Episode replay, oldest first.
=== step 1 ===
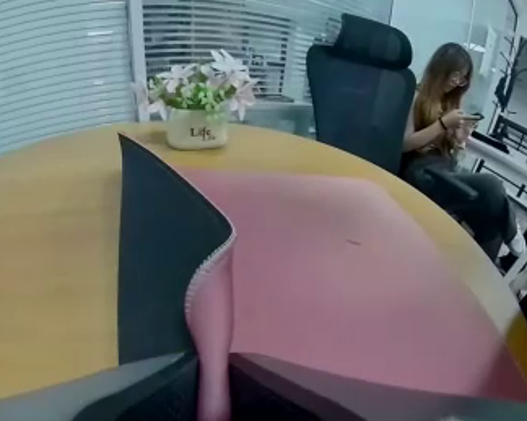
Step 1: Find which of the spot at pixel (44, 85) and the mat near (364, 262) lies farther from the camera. The spot at pixel (44, 85)
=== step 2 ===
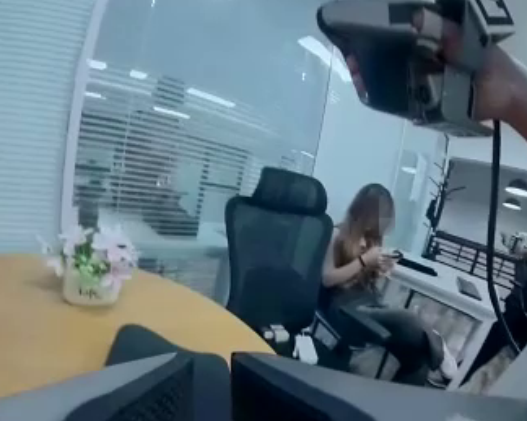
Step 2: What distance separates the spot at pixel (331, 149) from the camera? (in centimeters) ~137.3 cm
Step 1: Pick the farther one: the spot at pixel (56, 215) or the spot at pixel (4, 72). The spot at pixel (4, 72)
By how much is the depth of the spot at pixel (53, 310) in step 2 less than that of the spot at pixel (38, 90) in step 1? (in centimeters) 10.1 cm
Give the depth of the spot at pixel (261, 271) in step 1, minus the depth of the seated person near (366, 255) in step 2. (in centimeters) -108.1 cm
